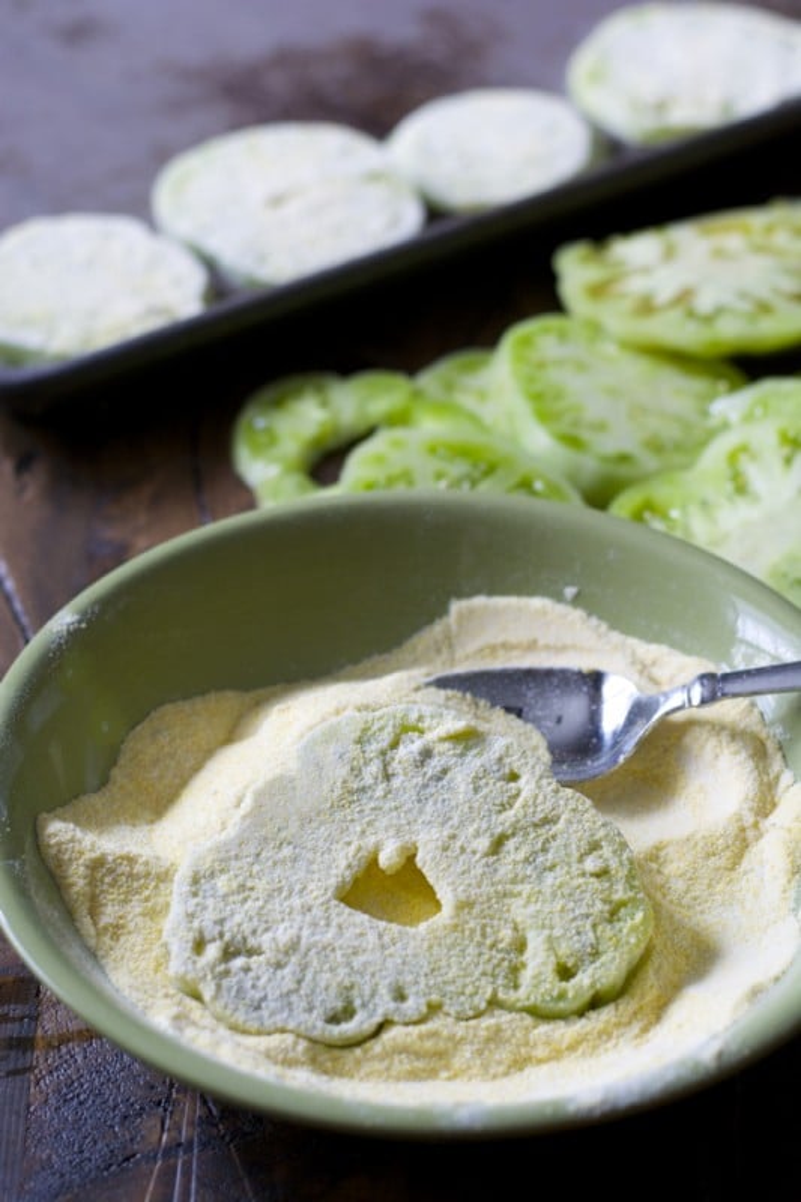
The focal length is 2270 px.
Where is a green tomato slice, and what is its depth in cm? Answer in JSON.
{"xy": [606, 401], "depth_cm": 64.0}
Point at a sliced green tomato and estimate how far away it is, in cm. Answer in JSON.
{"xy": [283, 200], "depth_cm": 72.8}
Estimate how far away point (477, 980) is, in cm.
46.2
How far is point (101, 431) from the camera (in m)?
0.665
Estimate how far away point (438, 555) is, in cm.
55.3
